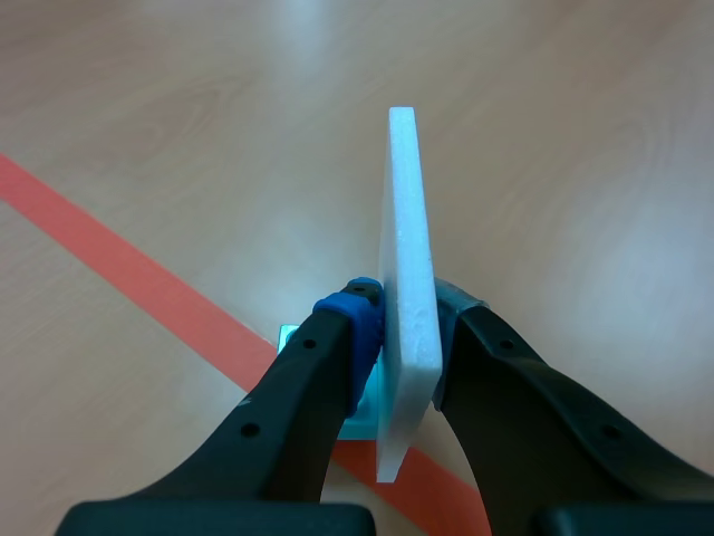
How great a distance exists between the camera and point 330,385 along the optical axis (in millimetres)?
93

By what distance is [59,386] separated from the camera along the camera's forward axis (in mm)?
166

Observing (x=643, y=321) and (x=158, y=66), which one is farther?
(x=158, y=66)

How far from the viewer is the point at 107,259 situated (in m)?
0.204

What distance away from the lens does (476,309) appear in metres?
0.102

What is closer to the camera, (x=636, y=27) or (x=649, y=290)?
(x=649, y=290)

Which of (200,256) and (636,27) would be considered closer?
(200,256)

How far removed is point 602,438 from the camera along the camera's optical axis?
6.4 cm

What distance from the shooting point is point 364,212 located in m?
0.221

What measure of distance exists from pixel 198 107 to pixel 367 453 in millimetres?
241

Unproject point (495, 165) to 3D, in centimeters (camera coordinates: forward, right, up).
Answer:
(24.1, 7.5, 6.1)

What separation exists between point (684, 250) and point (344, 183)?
167mm

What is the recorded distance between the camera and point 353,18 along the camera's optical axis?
36.1 cm

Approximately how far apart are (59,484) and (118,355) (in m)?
0.048

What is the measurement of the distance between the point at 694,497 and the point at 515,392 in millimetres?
30

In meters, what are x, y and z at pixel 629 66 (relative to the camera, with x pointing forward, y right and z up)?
(0.306, 0.190, 0.149)

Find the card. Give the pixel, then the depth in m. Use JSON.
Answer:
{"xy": [407, 269], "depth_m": 0.090}

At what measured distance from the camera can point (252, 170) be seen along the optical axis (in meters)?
0.243
